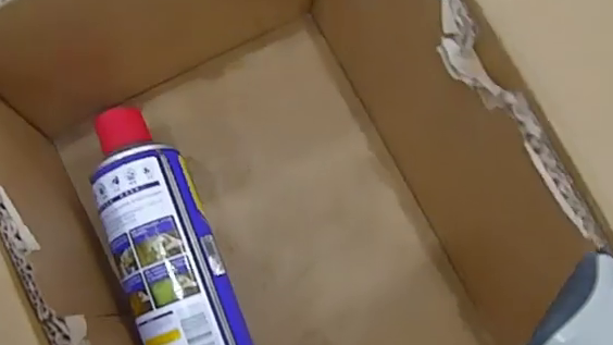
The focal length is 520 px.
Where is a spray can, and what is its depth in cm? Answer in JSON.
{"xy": [175, 282], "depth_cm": 30.4}
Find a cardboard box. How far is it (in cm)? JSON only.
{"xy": [460, 38], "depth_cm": 23.9}
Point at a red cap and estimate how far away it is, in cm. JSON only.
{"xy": [117, 126], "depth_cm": 33.2}
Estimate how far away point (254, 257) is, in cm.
37.1
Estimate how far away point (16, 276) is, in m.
0.218
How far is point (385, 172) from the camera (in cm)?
37.7
